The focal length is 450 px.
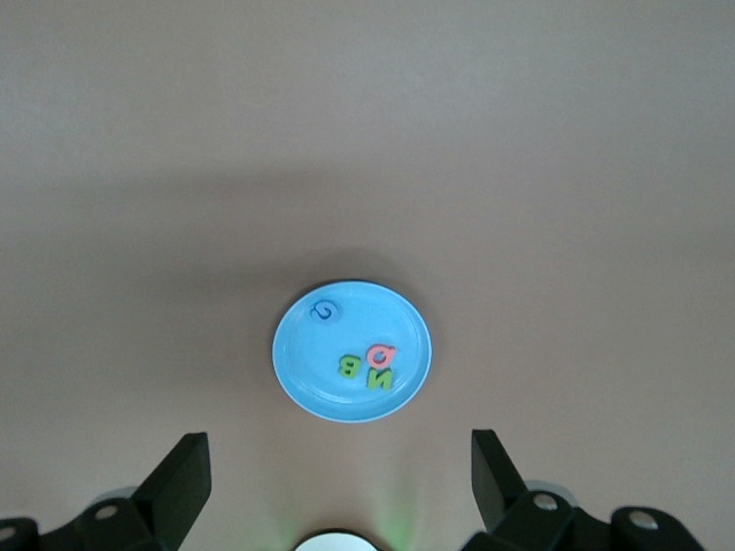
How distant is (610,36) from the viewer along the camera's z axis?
1.539 ft

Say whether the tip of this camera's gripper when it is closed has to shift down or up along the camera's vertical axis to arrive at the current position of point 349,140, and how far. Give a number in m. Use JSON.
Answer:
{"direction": "up", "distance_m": 0.212}

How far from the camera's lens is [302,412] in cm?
60.7

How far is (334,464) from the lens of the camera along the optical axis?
638 millimetres

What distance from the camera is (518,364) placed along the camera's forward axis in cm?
59.6

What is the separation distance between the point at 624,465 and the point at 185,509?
2.366ft

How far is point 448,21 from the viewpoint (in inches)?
18.05

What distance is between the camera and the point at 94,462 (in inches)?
24.44

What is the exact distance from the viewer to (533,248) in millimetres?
544

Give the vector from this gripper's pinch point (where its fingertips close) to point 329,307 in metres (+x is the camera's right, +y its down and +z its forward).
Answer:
(-0.040, -0.023, 0.384)

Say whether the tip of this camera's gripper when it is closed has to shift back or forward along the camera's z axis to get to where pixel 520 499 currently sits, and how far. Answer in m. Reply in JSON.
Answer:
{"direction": "back", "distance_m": 0.057}

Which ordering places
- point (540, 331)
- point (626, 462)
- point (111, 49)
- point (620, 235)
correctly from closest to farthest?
point (111, 49), point (620, 235), point (540, 331), point (626, 462)

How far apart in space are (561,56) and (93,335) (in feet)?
2.10

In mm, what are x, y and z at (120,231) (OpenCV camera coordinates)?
(-292, -54, 515)

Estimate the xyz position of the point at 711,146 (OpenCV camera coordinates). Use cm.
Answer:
(39.7, -15.2, 51.1)

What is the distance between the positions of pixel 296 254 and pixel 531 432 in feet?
1.37

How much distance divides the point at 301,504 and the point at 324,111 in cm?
55.2

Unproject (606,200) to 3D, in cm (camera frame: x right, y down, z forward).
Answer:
(28.3, -9.2, 52.8)

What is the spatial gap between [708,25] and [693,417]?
1.678 ft

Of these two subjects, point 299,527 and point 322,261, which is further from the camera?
point 299,527

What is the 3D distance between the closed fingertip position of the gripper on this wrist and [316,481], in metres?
0.54

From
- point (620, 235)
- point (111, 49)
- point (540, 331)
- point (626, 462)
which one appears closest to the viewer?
point (111, 49)

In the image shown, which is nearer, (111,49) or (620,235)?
(111,49)

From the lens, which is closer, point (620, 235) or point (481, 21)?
point (481, 21)

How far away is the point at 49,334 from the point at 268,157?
359mm

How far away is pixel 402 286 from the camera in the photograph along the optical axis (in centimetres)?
55.3

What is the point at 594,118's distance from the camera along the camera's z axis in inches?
19.55
